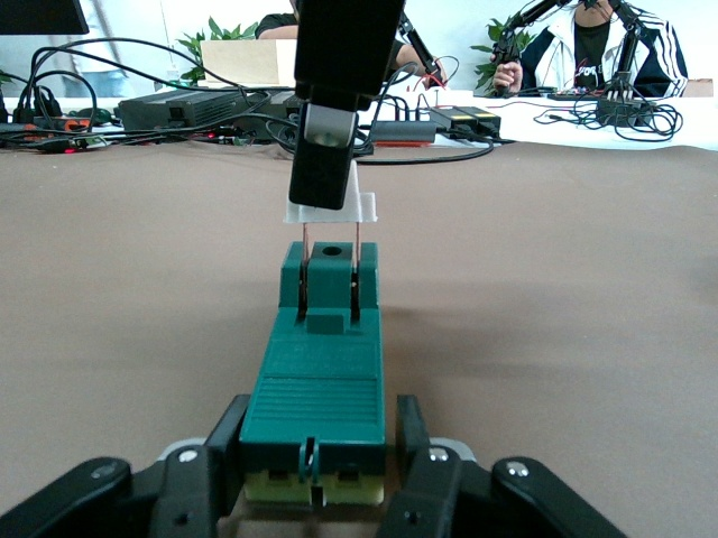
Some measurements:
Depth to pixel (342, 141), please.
15.9cm

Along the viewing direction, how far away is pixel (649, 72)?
142.3cm

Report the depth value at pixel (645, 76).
143.1cm

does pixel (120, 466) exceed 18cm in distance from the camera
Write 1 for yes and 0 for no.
0

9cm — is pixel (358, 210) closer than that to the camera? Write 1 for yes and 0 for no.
0

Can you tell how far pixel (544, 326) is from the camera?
22.6cm

